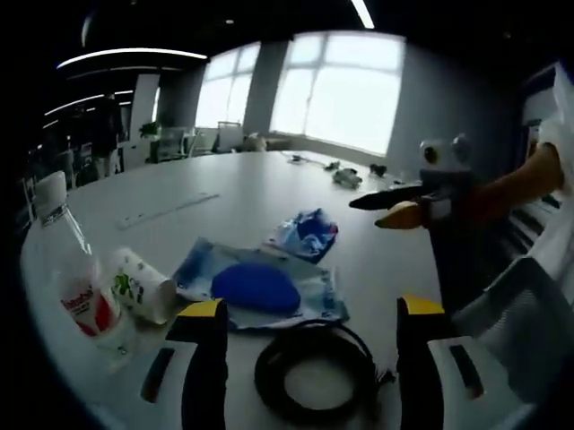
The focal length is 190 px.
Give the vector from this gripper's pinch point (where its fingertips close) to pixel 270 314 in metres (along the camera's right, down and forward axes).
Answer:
(-0.037, 0.056, 0.070)

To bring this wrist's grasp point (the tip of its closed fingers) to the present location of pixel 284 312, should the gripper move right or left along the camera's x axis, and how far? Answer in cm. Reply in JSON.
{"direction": "left", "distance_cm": 2.1}

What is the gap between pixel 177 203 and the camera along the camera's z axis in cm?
39.6

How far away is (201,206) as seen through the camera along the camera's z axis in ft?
1.334

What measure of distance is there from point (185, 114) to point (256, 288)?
5.345 meters

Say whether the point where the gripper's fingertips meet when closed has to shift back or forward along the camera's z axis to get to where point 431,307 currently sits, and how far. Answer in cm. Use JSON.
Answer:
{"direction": "back", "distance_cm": 4.7}

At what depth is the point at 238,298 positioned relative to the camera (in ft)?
0.650

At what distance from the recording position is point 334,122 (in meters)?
2.199

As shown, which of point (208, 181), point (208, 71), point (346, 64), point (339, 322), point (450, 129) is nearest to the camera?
point (339, 322)

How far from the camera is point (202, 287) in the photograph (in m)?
0.198

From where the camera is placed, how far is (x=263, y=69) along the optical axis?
232.9 cm

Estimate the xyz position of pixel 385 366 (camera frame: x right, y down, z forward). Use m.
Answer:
(0.087, 0.160, 0.149)

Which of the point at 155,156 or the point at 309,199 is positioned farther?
the point at 155,156

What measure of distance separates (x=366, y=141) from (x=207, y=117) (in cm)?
338.2

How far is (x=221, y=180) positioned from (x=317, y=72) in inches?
94.66

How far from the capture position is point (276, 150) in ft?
7.707

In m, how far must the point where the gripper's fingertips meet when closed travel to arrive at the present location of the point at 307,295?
0.116

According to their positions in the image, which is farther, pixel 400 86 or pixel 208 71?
pixel 208 71

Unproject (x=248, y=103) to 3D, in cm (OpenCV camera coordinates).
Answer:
(-95.6, -197.6, 266.2)

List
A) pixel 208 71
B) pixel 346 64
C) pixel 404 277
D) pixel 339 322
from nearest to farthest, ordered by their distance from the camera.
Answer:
1. pixel 339 322
2. pixel 404 277
3. pixel 346 64
4. pixel 208 71

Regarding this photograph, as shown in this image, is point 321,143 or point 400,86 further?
point 321,143

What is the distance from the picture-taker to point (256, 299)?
0.665 ft

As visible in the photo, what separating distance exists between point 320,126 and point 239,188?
6.991 feet

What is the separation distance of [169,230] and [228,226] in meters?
0.121

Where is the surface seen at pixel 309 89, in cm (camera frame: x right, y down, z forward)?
(5.8, -181.3, 216.7)

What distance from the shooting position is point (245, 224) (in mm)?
375

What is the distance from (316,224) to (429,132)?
2121 millimetres
